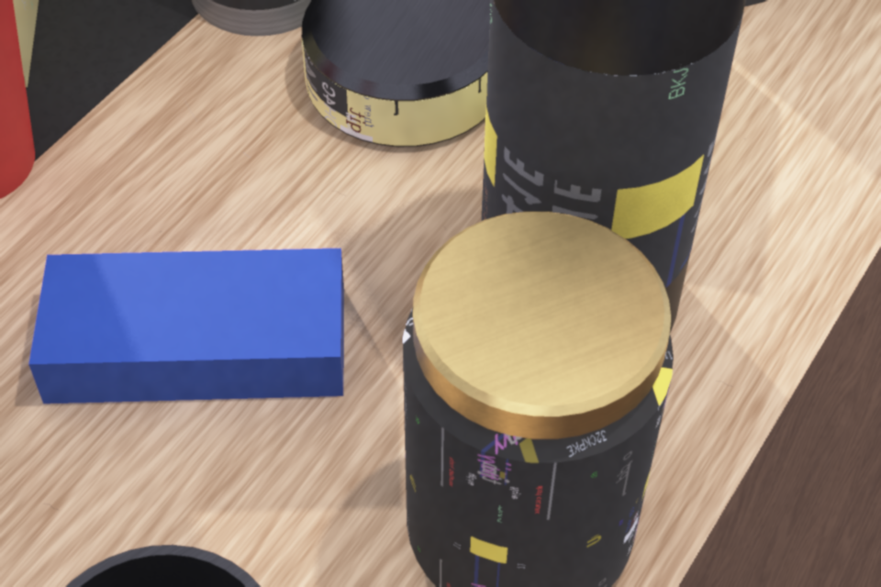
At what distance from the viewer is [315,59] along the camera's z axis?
59.5 centimetres

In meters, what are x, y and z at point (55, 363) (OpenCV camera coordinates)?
(-0.133, 0.024, 0.512)

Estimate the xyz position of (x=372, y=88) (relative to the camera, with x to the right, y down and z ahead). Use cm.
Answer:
(-2.7, -8.1, 58.4)

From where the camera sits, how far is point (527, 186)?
0.47 metres

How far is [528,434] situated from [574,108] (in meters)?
0.10

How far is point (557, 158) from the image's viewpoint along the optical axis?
0.45 meters

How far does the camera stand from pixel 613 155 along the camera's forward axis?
1.468 feet

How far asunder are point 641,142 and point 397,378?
0.14m

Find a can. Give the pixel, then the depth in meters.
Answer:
(397, 67), 0.589 meters

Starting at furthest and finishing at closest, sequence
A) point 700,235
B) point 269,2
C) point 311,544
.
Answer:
point 269,2 → point 700,235 → point 311,544

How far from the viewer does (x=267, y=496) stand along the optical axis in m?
0.51

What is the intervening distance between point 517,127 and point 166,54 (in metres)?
0.24

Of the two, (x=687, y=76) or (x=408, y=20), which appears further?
(x=408, y=20)

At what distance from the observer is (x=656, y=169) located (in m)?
0.46

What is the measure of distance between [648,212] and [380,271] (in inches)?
5.26

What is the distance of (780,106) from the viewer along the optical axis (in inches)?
24.64

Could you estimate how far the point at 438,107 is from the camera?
59.0 cm

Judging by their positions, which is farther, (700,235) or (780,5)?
(780,5)
